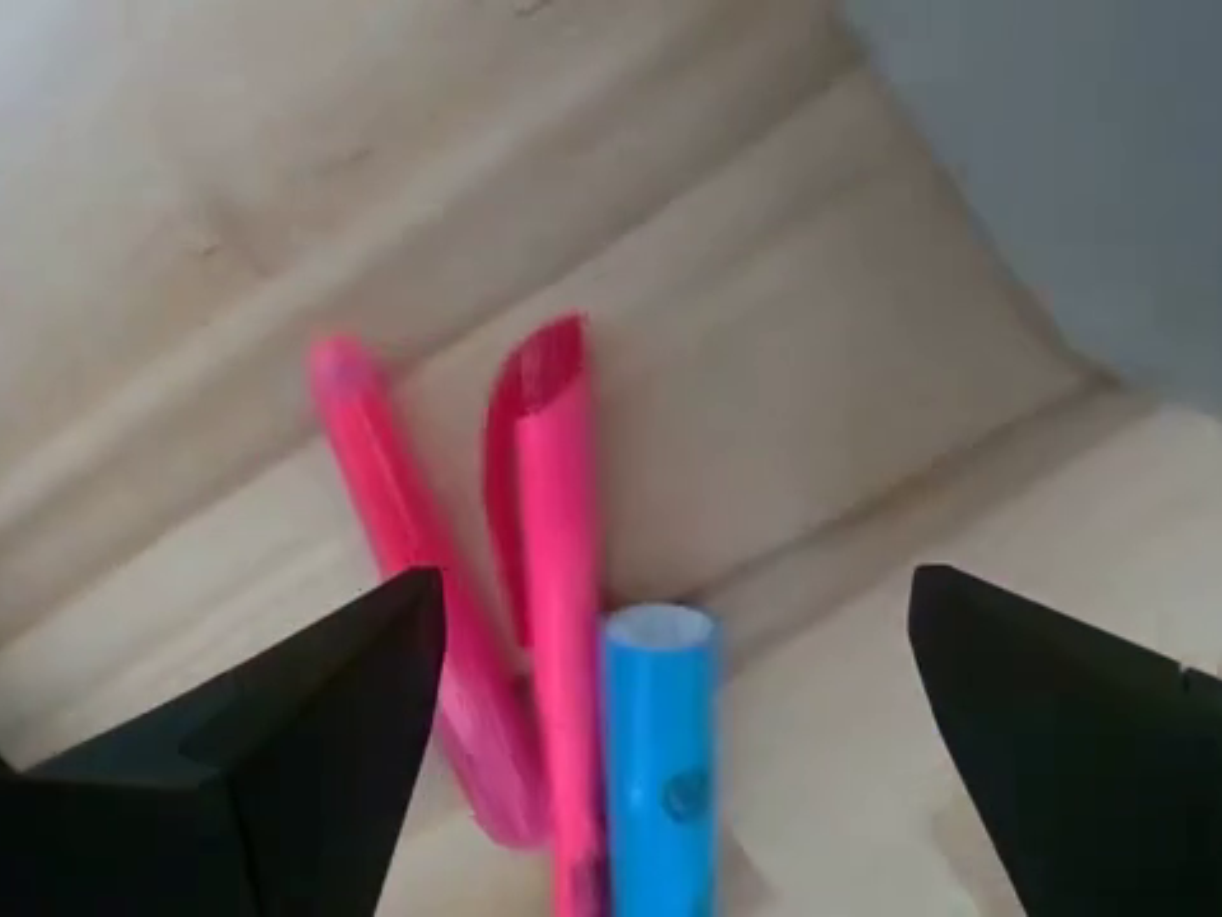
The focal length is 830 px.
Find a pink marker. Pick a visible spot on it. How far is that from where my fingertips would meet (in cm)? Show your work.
Where the fingertips would meet: pixel (689, 610), depth ≈ 11.0 cm
Pink marker: pixel (484, 724), depth ≈ 14.0 cm
Forward = object depth - fingertip depth = 14.0 - 11.0 = 3.0 cm
Right of the fingertips ≈ -3.2 cm
Down from the fingertips ≈ 2.5 cm
Total distance = √(forward² + right² + down²) = √(3.0² + (-3.2)² + 2.5²) = 5.0 cm
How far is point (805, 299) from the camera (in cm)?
12.9
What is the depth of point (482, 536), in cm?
13.8
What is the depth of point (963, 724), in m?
0.095
